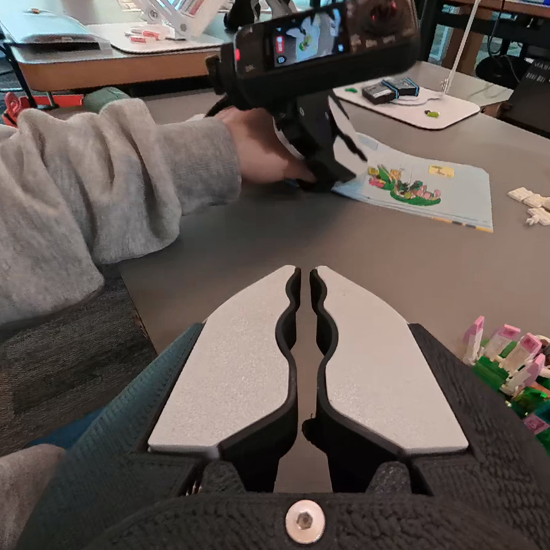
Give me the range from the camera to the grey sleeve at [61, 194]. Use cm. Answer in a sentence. In camera coordinates, the grey sleeve at [61, 194] has a depth of 23.4 cm.
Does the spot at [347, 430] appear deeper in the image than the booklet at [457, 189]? No
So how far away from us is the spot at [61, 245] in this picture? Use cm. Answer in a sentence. Relative to the camera, the spot at [61, 245] sits at a depth of 23.3 cm.
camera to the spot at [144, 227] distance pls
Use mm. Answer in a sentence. In this image, the depth of the spot at [144, 227] is roughly 258 mm.
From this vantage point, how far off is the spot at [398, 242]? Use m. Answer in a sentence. The camera sees the spot at [398, 242] at a depth of 0.285 m.
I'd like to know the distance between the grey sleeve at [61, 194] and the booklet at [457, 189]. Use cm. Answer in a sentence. Measured point to point, the grey sleeve at [61, 194] and the booklet at [457, 189] are 35.8 cm apart.
